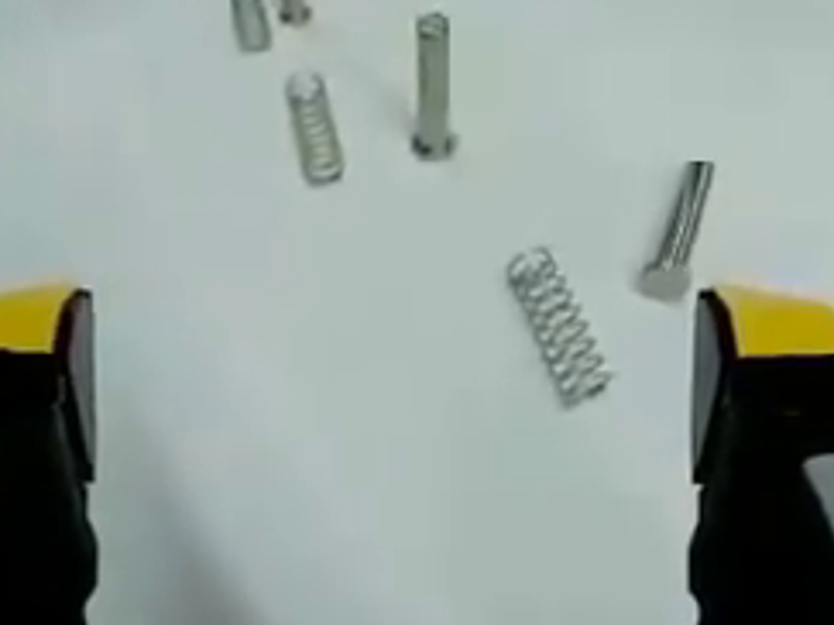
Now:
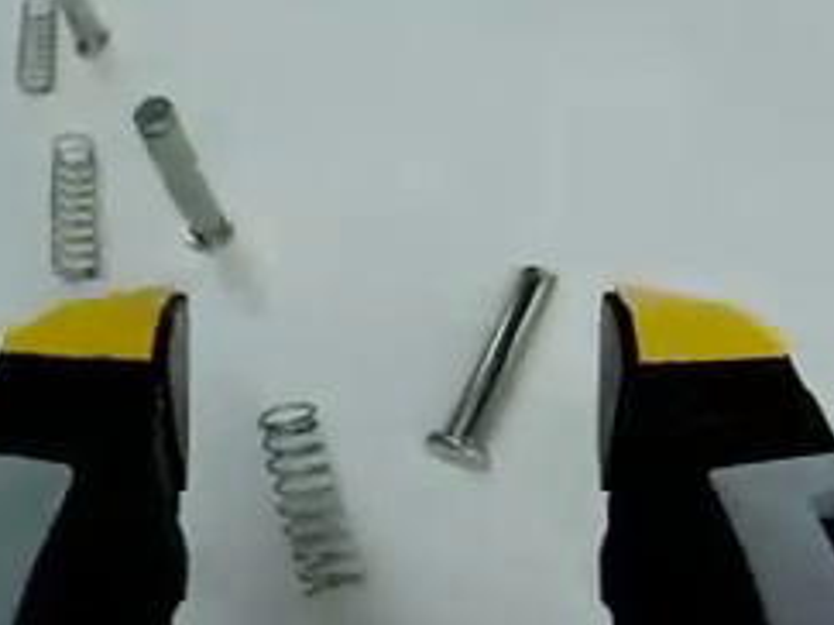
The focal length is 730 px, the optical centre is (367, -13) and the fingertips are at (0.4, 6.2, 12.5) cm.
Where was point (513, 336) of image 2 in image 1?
[692, 204]
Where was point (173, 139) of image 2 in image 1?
[440, 49]
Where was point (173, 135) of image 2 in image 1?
[441, 46]
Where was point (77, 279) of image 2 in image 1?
[322, 183]
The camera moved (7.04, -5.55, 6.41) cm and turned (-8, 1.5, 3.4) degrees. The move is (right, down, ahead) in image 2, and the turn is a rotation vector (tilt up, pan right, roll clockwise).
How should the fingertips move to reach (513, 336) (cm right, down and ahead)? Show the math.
Same point in image 1: (692, 204)
Lens distortion: noticeable, but triangulation still works here
With the camera's turn undone = (692, 204) rotated by (8, -1.5, -3.4) degrees = (669, 77)
Shift in y = 77 - 336 = -259 px
Pixels from centre = 77 - (-13) = 90 px
Depth = (focal length * move down - pixels from centre * move ahead) / shift = (730 * (-5.55) - 90 * 6.41) / (-259) = (-4051.5 - 576.9) / (-259) = -4628.4 / (-259) = 17.9 cm
Right of the camera ~ 4.0 cm
Down from the camera ~ 9.5 cm
From the fingertips = (right, down, depth) - fingertips = (4.0, 9.5, 17.9) - (0.4, 6.2, 12.5) = (3.6, 3.3, 5.4) cm
If I closed now, would that point be between the fingertips? no
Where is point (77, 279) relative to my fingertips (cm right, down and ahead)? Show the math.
Same point in image 1: (322, 183)
Lens distortion: too large to triangulate
Depth ~ 20.2 cm
Right of the camera ~ -9.1 cm
Down from the camera ~ 9.2 cm
From the fingertips = (right, down, depth) - fingertips = (-9.1, 9.2, 20.2) - (0.4, 6.2, 12.5) = (-9.5, 3.0, 7.7) cm
If I closed now, would that point be between the fingertips? no
